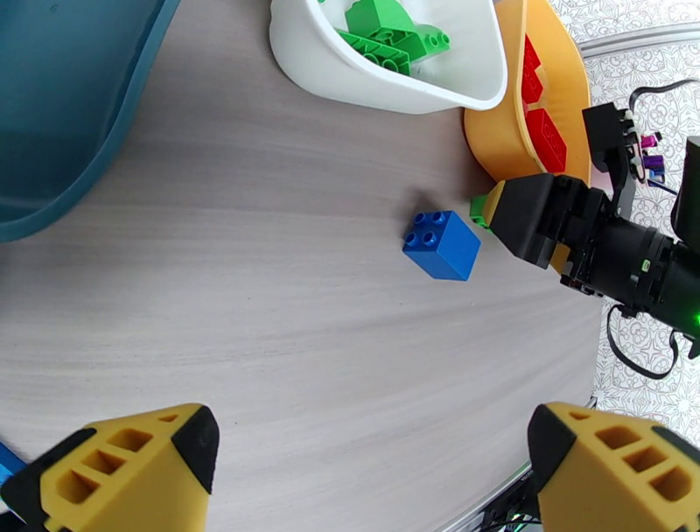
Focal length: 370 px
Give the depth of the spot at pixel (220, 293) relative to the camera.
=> 17.6 centimetres
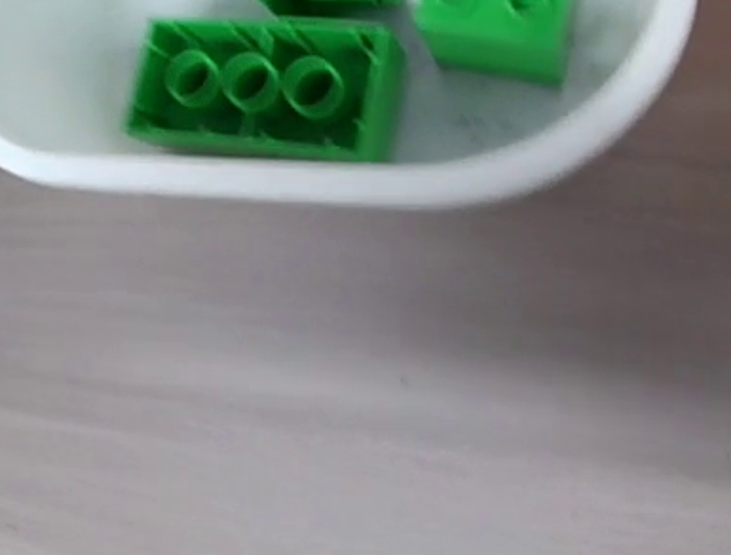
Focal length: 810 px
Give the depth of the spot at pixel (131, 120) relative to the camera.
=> 19.1 centimetres
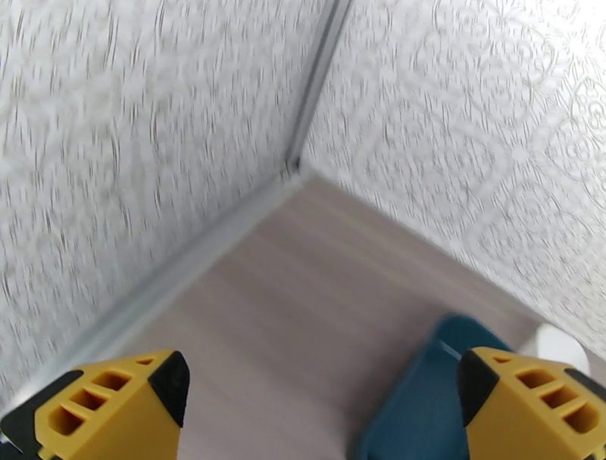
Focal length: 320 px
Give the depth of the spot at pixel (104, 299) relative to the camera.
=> 32.4 centimetres
